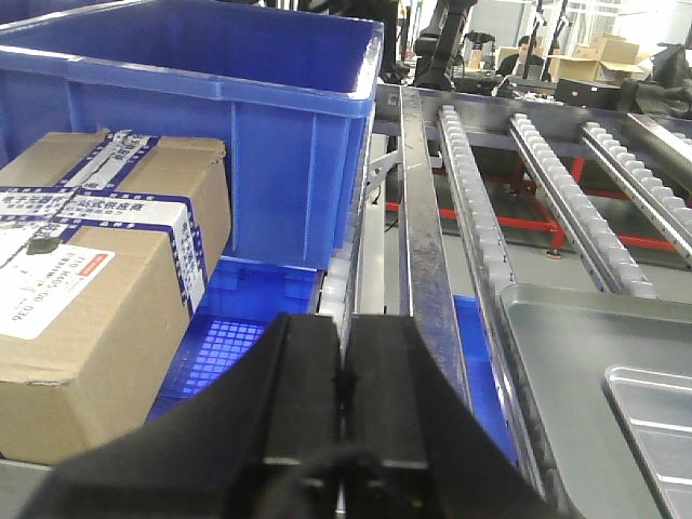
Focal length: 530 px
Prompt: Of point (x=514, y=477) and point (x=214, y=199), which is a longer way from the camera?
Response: point (x=214, y=199)

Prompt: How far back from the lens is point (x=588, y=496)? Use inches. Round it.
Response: roughly 12 in

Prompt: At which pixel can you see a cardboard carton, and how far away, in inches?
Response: (x=97, y=280), 11 in

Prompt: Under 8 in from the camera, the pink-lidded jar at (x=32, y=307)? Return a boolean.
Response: no pink-lidded jar in view

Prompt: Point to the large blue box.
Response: (x=238, y=107)

